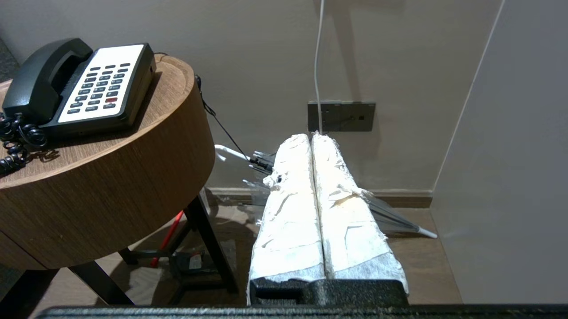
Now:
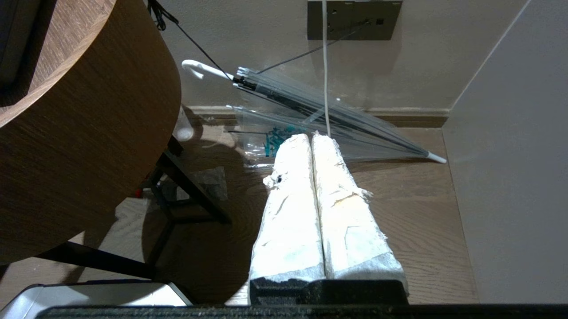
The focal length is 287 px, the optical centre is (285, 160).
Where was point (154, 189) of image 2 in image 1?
[170, 258]
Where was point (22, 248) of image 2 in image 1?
[93, 246]
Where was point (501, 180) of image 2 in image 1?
[480, 241]
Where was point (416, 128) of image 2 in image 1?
[406, 208]
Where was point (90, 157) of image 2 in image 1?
[158, 179]
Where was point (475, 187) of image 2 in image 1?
[463, 253]
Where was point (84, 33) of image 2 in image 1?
[171, 104]
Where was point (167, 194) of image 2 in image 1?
[181, 263]
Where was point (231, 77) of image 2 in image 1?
[249, 158]
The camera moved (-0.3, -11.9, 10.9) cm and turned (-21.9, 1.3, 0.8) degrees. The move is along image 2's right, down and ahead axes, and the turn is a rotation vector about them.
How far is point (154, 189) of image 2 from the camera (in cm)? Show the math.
Same point in image 1: (170, 258)
Lens distortion: small
Without the rotation = (170, 258) rotated by (21.9, -1.3, -0.8) degrees = (169, 147)
Parallax in y = 147 - 189 = -42 px
Pixels from centre = 147 - 160 = -13 px
Depth = (focal length * move down - pixels from centre * move ahead) / parallax = (287 * (-11.9) - (-13) * 10.9) / (-42) = (-3415.3 - (-141.7)) / (-42) = -3273.6 / (-42) = 77.9 cm
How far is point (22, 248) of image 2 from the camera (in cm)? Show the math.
Same point in image 1: (93, 246)
Lens distortion: small
Without the rotation = (93, 246) rotated by (21.9, -1.3, -0.8) degrees = (92, 137)
Parallax in y = 137 - 248 = -111 px
Pixels from centre = 137 - 160 = -23 px
Depth = (focal length * move down - pixels from centre * move ahead) / parallax = (287 * (-11.9) - (-23) * 10.9) / (-111) = (-3415.3 - (-250.7)) / (-111) = -3164.6 / (-111) = 28.5 cm
